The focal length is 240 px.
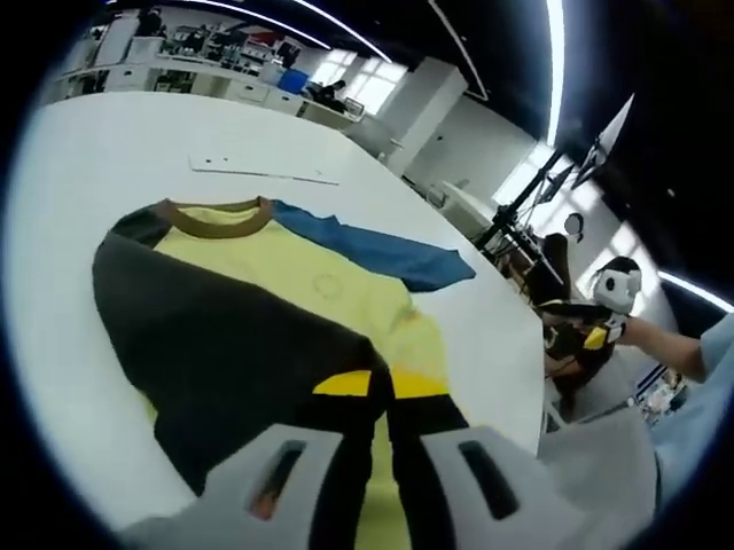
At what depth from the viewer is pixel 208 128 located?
0.342 meters

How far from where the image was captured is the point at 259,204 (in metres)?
0.258

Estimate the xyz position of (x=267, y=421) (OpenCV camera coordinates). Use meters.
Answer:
(-0.063, 0.086, 0.108)

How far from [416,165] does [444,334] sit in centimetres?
495.9

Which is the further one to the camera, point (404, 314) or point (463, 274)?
point (463, 274)

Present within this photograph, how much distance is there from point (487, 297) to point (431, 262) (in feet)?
0.563

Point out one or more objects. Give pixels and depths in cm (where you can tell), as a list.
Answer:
- monitor stand [507, 215]: 85.3 cm
- blue sleeve [379, 252]: 33.8 cm
- dark grey sleeve [217, 355]: 12.1 cm
- strip [265, 172]: 33.7 cm
- long-sleeved shirt [311, 281]: 22.4 cm
- white table [69, 172]

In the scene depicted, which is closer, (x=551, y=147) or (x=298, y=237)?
(x=298, y=237)

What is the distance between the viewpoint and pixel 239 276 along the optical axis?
177 mm

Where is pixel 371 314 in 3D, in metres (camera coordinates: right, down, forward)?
(-0.006, 0.042, 0.233)

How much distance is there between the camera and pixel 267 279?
0.638 feet

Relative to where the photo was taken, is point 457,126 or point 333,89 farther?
point 457,126

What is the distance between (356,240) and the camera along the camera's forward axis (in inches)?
12.73

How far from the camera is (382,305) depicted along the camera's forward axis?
0.251 m

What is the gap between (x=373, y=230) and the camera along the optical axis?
15.42 inches

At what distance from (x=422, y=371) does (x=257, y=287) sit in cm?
16.7

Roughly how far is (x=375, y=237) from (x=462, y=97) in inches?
207.28

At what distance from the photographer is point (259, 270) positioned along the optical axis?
0.195m
